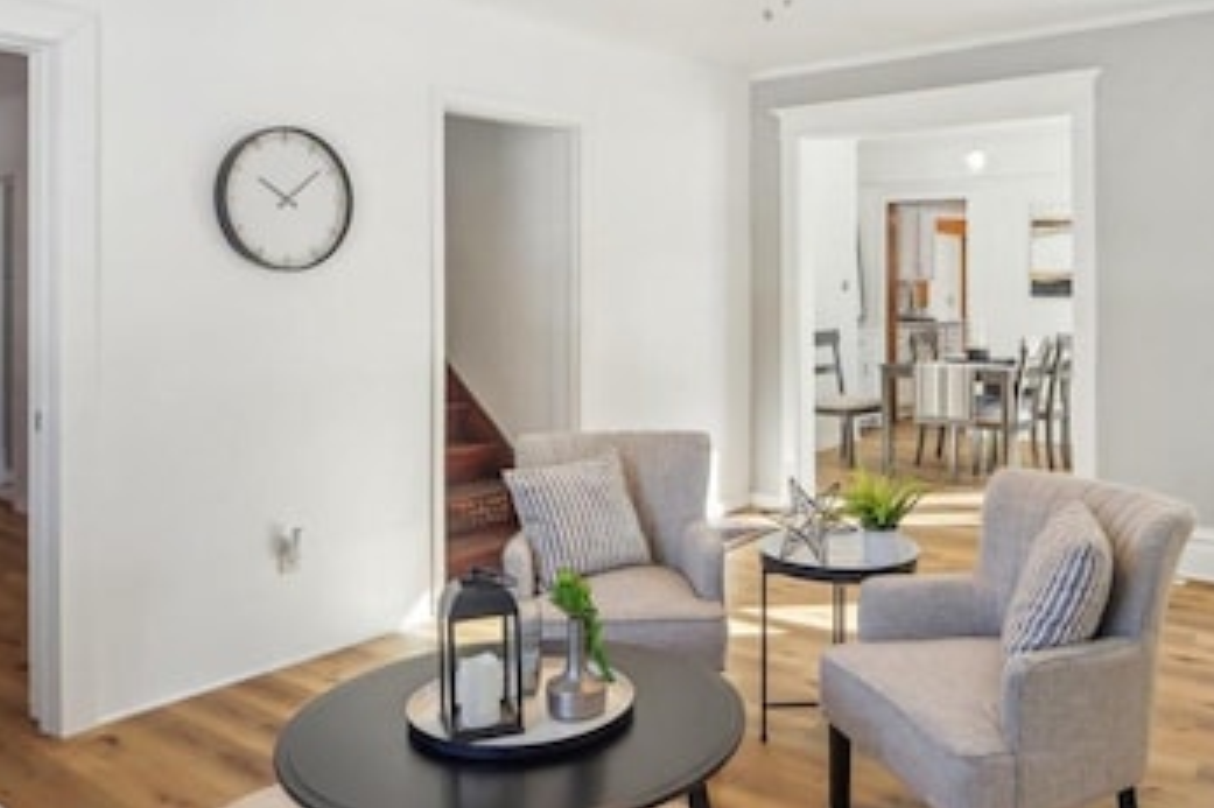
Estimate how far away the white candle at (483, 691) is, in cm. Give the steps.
Edges: (480, 653), (481, 729)
Actual size ~ 15.0 cm
Apparent size = sqrt((481 - 480)**2 + (729 - 653)**2) = 76 px
Focal length ~ 1130 px
Distance from the camera = focal length * actual size / apparent size = 1130 * 15.0 / 76 = 223.0 cm
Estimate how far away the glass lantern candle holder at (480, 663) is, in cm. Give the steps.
Edges: (479, 569), (479, 739)
Actual size ~ 33.4 cm
Apparent size = 739 - 569 = 170 px
Distance from the camera = focal length * actual size / apparent size = 1130 * 33.4 / 170 = 222.0 cm
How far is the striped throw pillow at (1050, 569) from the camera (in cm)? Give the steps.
Edges: (1079, 500), (1030, 653)
Actual size ~ 34.5 cm
Apparent size = sqrt((1079 - 1030)**2 + (653 - 500)**2) = 161 px
Distance from the camera = focal length * actual size / apparent size = 1130 * 34.5 / 161 = 242.1 cm
